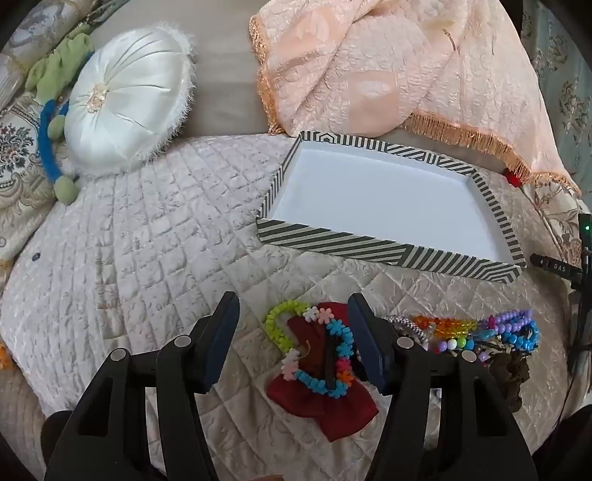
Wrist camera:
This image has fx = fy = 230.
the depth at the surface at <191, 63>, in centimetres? 34 cm
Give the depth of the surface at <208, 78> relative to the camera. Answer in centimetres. 40 cm
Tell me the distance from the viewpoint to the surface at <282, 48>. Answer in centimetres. 32 cm
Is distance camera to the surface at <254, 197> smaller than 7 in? No
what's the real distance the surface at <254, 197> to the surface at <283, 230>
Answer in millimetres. 99 mm
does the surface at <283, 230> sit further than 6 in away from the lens Yes
